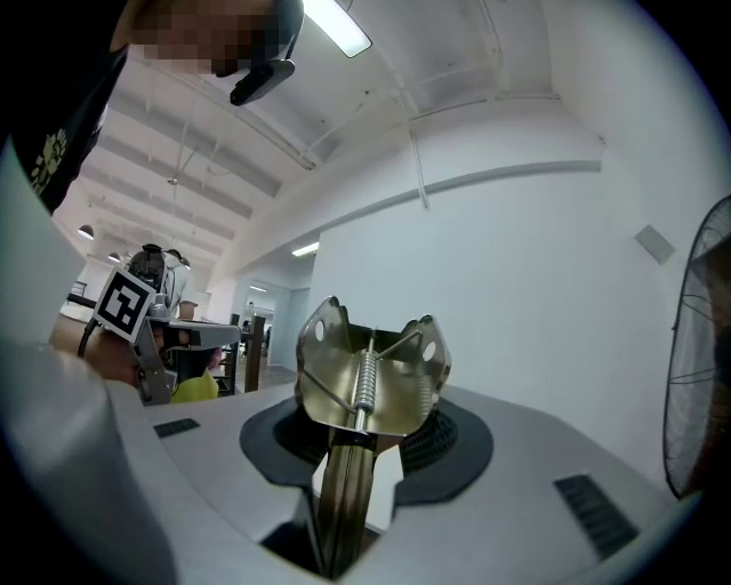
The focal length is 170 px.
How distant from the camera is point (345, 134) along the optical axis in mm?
1754

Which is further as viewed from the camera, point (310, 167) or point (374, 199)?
point (310, 167)

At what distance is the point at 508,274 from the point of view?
0.68 meters

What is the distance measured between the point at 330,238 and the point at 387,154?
944mm

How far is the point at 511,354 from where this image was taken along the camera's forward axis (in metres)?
0.59

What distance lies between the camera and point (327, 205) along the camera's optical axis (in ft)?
5.37

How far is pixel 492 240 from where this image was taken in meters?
0.75

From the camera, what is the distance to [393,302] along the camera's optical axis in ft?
3.26

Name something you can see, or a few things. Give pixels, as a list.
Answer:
- metal spring clamp (372,370)

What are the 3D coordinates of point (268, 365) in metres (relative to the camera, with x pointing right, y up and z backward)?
(-3.038, -2.257, -4.669)

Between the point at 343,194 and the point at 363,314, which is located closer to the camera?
the point at 363,314

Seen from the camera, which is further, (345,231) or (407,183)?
(345,231)

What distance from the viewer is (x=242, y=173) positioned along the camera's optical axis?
2.30 m

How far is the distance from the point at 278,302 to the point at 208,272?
139.76 inches

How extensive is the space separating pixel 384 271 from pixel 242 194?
430.3cm

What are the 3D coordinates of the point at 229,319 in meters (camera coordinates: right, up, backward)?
(-3.637, -0.721, -3.793)

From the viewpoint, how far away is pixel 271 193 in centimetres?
286.6

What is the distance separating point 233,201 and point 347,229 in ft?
13.86
